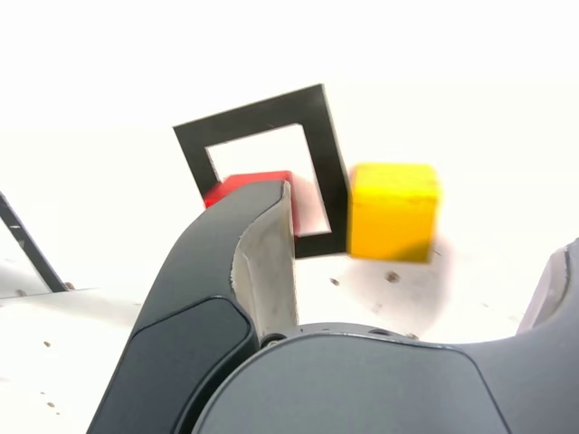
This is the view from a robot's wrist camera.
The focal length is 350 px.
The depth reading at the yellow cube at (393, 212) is 165 millimetres.
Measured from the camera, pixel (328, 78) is 184 millimetres away.
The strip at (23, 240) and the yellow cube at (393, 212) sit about 305 millimetres from each other.
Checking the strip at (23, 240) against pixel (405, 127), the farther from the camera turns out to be the strip at (23, 240).
